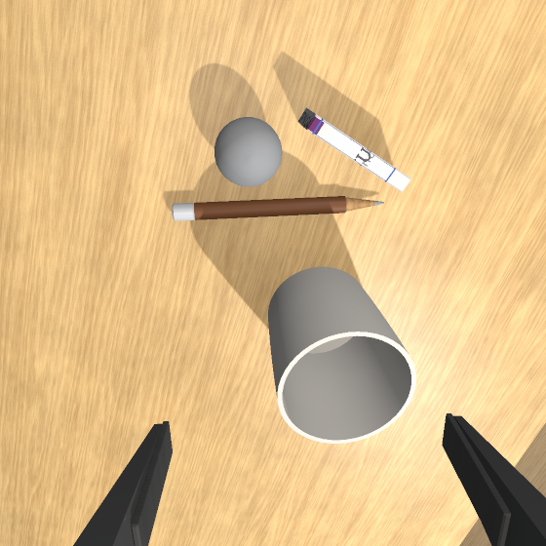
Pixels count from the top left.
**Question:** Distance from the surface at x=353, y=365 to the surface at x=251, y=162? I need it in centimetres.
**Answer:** Approx. 16.9 centimeters.

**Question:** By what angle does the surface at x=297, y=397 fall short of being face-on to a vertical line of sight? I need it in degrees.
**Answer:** Approx. 88 deg.

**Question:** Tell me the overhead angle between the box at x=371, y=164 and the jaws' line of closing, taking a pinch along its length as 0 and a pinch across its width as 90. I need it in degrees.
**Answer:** Approx. 33 deg.

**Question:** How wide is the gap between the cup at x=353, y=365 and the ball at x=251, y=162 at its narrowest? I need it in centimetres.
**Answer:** Approx. 7.5 centimeters.

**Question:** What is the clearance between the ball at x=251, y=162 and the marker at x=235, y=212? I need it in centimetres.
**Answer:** Approx. 1.6 centimeters.

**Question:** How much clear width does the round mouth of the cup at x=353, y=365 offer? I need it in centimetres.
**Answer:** Approx. 7.7 centimeters.

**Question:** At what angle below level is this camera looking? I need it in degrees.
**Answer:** Approx. 63 deg.

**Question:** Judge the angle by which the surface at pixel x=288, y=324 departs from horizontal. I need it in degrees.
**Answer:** Approx. 88 deg.

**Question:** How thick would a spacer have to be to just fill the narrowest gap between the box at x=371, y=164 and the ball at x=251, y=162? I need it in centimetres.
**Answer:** Approx. 1.5 centimeters.

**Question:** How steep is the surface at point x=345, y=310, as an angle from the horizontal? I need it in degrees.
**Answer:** Approx. 89 deg.

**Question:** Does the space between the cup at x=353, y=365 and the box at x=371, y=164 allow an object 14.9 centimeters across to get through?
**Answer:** No.

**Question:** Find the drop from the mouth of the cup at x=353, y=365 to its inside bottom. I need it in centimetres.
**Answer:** Approx. 8.6 centimeters.

